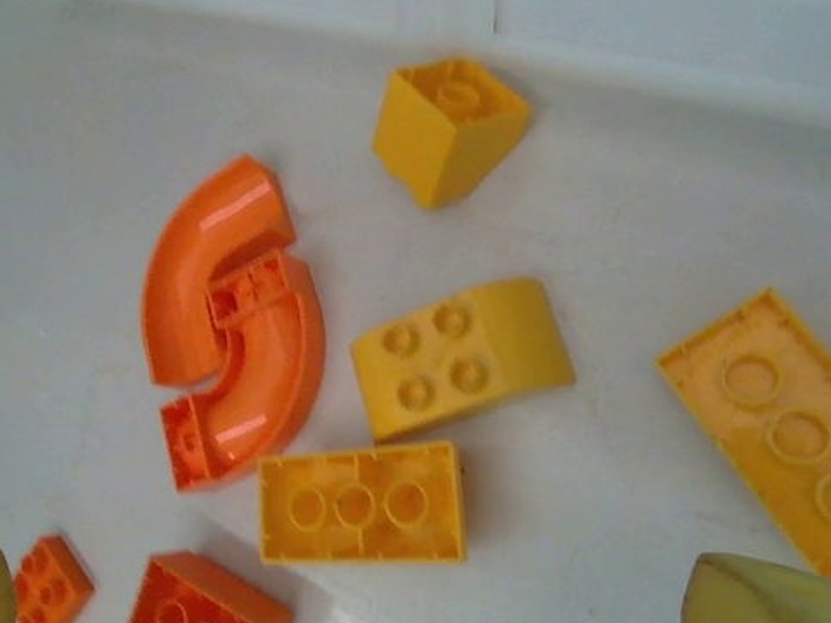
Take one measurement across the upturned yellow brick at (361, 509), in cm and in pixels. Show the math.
Actual span ≈ 3.1 cm
Opposite edges: (359, 450), (363, 560)
Span in pixels = sqrt((363 - 359)^2 + (560 - 450)^2) = 110 px
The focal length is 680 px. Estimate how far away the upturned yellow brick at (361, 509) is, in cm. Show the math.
Distance from the camera = focal length * actual span / span in pixels = 680 * 3.1 / 110 = 19.2 cm
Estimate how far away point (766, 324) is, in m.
0.162
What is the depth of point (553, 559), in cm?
18.5
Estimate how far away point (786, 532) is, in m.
0.150
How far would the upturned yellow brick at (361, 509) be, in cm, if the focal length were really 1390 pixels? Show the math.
Distance from the camera = focal length * actual span / span in pixels = 1390 * 3.1 / 110 = 39.2 cm
